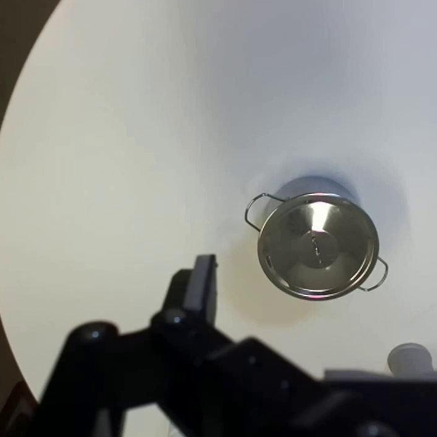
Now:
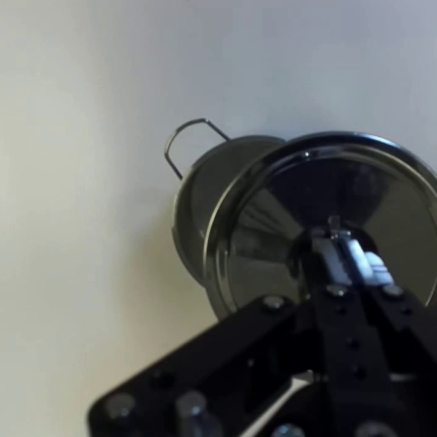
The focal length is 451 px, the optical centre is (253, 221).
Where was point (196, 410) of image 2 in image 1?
on the gripper
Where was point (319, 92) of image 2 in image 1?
[356, 147]
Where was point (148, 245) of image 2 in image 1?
[245, 261]
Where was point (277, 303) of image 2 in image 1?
on the gripper
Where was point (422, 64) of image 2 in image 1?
[433, 118]
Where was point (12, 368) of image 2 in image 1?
hidden
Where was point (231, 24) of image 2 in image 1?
[286, 109]
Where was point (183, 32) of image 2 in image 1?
[253, 120]
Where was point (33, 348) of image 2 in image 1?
hidden
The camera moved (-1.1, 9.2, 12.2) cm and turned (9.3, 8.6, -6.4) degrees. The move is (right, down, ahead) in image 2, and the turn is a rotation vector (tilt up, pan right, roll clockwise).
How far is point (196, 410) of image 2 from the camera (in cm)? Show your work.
In image 1: it moves with the camera, so can't triangulate
Depth ≈ 8.6 cm
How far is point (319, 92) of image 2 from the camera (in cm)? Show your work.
In image 1: (356, 147)
Lens distortion: small
Without the rotation = (356, 147) rotated by (-9.3, -8.6, 6.4) degrees = (289, 229)
Shift in y = 229 − 92 = 137 px
Pixels from centre = 229 − 221 = 8 px
Depth = (focal length × move down − pixels from centre × move ahead) ÷ shift = (451 × 9.2 − 8 × 12.2) ÷ 137 = (4149.2 − 97.6) ÷ 137 = 4051.6 ÷ 137 = 29.6 cm
